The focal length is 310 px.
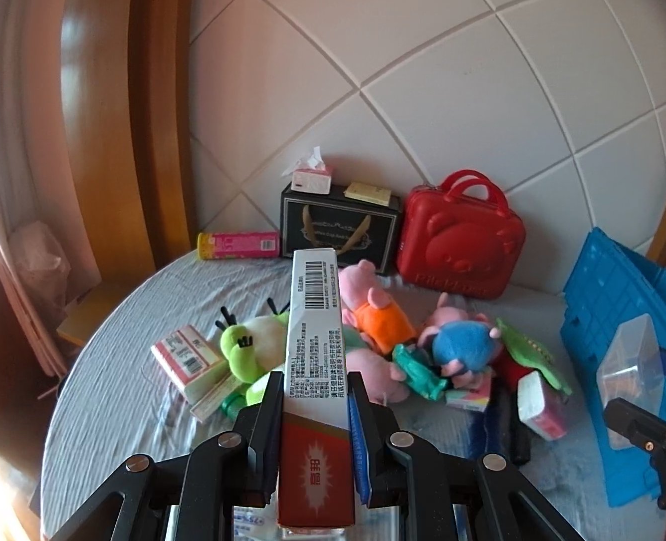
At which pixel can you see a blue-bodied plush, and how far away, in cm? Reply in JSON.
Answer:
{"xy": [464, 344], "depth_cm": 43.7}

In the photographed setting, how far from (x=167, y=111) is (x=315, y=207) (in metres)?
0.458

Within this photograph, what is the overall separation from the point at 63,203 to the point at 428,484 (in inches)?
57.60

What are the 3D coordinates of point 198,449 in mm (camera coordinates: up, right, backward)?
(-47, -36, -67)

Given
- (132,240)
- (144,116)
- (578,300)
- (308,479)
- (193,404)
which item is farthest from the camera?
(132,240)

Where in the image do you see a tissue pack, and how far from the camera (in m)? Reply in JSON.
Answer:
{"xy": [185, 359], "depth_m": 0.439}

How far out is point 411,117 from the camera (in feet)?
2.192

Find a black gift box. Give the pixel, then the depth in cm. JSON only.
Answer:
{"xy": [339, 229], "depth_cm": 72.5}

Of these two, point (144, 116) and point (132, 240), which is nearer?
point (144, 116)

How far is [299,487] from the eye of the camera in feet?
0.247

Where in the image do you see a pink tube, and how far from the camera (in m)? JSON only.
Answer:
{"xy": [237, 245], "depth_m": 0.741}

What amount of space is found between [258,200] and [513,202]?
0.718 metres

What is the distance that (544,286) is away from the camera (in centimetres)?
84.1

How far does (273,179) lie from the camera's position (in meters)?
0.812

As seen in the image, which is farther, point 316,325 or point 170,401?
point 170,401

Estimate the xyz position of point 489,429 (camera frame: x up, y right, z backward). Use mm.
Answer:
(-259, 268, -418)

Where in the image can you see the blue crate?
[622,299]

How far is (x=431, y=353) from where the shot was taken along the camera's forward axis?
0.504 meters

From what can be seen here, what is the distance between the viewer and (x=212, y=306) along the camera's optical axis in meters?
0.621

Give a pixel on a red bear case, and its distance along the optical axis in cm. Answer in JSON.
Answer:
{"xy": [460, 249], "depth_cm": 64.7}

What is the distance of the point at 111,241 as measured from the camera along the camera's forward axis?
80.9 cm

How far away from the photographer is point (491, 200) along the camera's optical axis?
684mm

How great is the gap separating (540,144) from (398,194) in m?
0.428
